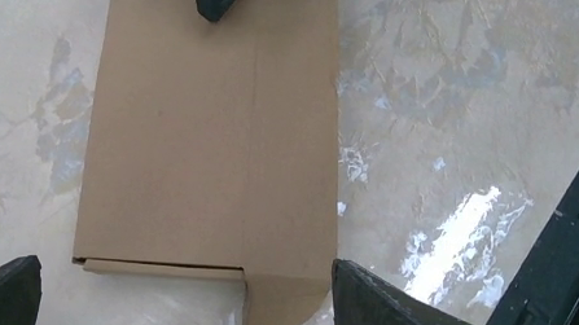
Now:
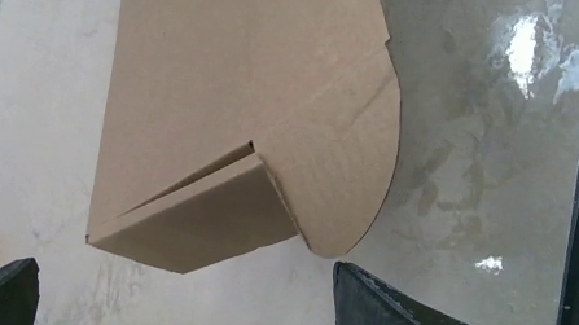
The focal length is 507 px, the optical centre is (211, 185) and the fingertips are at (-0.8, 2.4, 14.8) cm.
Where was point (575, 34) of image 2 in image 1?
[504, 263]
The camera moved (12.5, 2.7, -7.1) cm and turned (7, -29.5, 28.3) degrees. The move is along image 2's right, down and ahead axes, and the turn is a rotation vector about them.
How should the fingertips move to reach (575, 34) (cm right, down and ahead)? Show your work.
In image 1: (504, 263)
Lens distortion: small
Without the rotation = (504, 263) rotated by (-7, 29.5, -28.3) degrees = (1095, 49)
Parallax in x = 1095 - 575 = 520 px
Pixels from centre = 1095 - 211 = 884 px
Depth = (focal length * move right - pixels from centre * move ahead) / parallax = (507 * 12.5 - 884 * (-7.1)) / 520 = (6337.5 - (-6276.4)) / 520 = 12613.9 / 520 = 24.3 cm
Right of the camera: about 17.8 cm
Down from the camera: about -7.3 cm
Offset = (right, down, depth) - fingertips = (17.8, -7.3, 24.3) - (-0.8, 2.4, 14.8) = (18.6, -9.7, 9.5) cm
If I closed now, would that point be between the fingertips? no
